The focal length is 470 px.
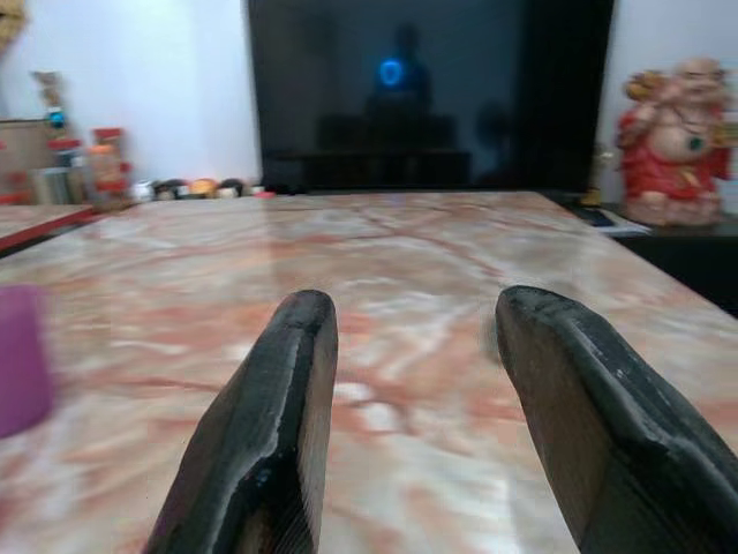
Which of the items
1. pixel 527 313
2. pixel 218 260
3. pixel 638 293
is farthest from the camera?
pixel 218 260

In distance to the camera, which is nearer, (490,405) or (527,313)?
(527,313)

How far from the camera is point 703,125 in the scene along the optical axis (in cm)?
125.9

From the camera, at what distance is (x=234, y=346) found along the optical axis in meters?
0.380

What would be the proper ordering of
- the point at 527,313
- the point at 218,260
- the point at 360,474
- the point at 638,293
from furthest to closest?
the point at 218,260 → the point at 638,293 → the point at 360,474 → the point at 527,313

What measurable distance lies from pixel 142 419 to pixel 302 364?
10.94 inches

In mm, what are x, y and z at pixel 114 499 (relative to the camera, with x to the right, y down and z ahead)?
(-129, 118, 238)

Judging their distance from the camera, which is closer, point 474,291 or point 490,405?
point 490,405

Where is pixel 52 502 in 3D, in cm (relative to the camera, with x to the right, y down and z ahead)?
(-16.0, 11.9, 23.7)

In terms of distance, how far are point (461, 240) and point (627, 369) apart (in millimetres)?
587

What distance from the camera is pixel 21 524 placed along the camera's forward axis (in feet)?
0.743

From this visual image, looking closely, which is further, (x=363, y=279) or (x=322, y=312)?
(x=363, y=279)

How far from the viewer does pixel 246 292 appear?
1.614 ft

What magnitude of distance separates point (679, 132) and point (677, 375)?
1.224 meters

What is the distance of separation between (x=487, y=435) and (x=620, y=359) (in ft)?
0.723

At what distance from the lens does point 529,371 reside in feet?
0.287

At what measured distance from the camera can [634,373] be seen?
64 mm

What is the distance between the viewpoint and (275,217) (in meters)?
0.825

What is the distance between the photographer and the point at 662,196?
127.6 centimetres

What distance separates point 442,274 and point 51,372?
0.369 meters

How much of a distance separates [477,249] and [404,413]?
1.152 feet

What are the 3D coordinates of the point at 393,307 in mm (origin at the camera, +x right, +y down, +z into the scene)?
(25, 35, 438)

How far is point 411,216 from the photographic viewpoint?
798 mm
